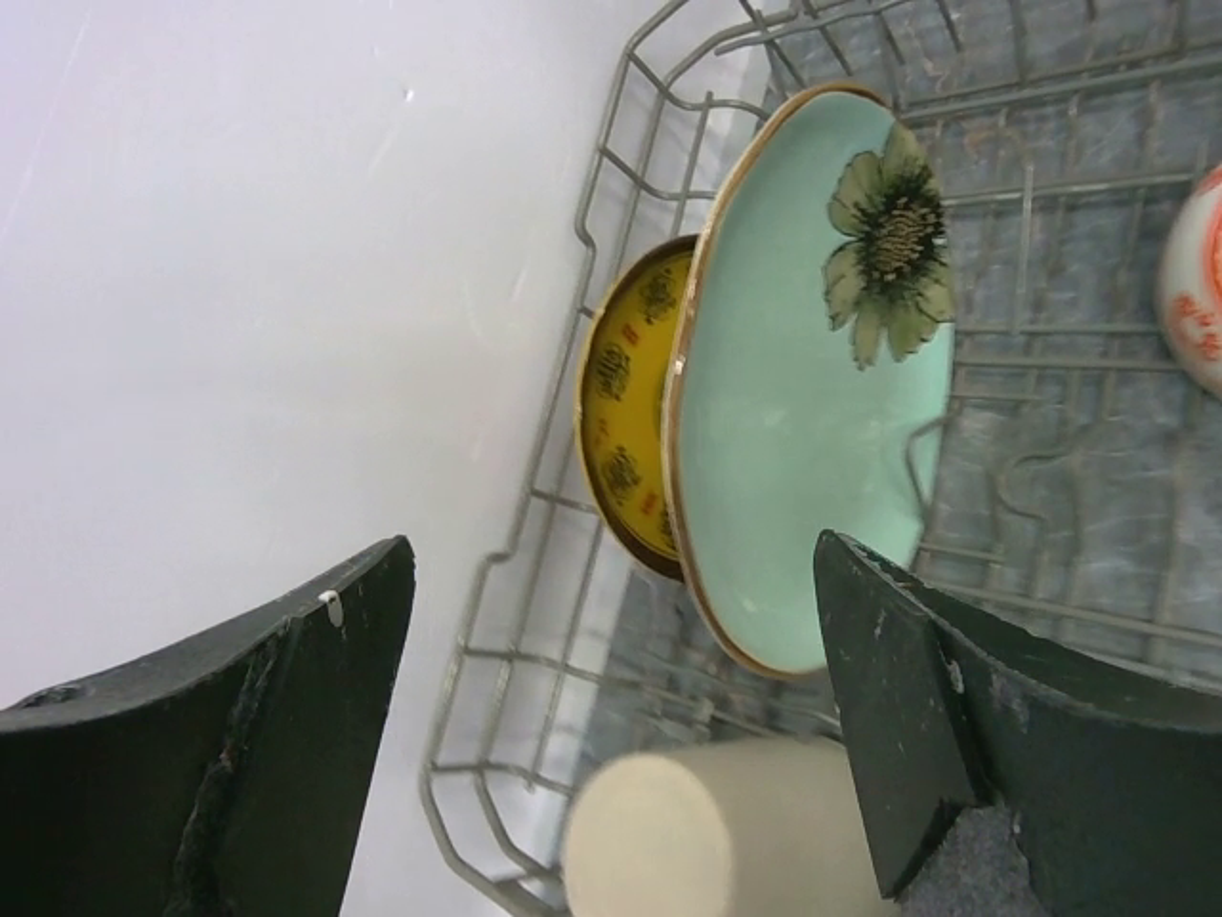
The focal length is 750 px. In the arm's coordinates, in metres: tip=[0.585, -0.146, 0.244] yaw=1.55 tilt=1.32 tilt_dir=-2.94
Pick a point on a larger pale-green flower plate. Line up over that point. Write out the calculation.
Larger pale-green flower plate: pixel (816, 333)
Spot straight below the gripper: (975, 647)
Error right in the picture: about -0.004 m
Error up in the picture: about 0.100 m
Picture right, in the arm's axes = (cos(yaw), sin(yaw)) = (cos(1.55), sin(1.55)) = (0.021, 1.000)
Picture up, in the arm's axes = (-sin(yaw), cos(yaw)) = (-1.000, 0.021)
Move = error right * picture right + error up * picture up = -0.004 * (0.021, 1.000) + 0.100 * (-1.000, 0.021) = (-0.100, -0.002) m
New position = tip + move = (0.585, -0.146) + (-0.100, -0.002) = (0.485, -0.148) m
Length of the move = sqrt((-0.100)^2 + (-0.002)^2) = 0.100 m
Already lined up (within 0.02 m)? 0.100 >= 0.02, so no
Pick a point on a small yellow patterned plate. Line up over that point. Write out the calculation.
Small yellow patterned plate: pixel (625, 363)
Spot straight below the gripper: (975, 647)
Error right in the picture: about -0.083 m
Error up in the picture: about 0.111 m
Picture right, in the arm's axes = (cos(yaw), sin(yaw)) = (cos(1.55), sin(1.55)) = (0.021, 1.000)
Picture up, in the arm's axes = (-sin(yaw), cos(yaw)) = (-1.000, 0.021)
Move = error right * picture right + error up * picture up = -0.083 * (0.021, 1.000) + 0.111 * (-1.000, 0.021) = (-0.113, -0.081) m
New position = tip + move = (0.585, -0.146) + (-0.113, -0.081) = (0.472, -0.227) m
Length of the move = sqrt((-0.113)^2 + (-0.081)^2) = 0.139 m
Already lined up (within 0.02 m)? 0.139 >= 0.02, so no
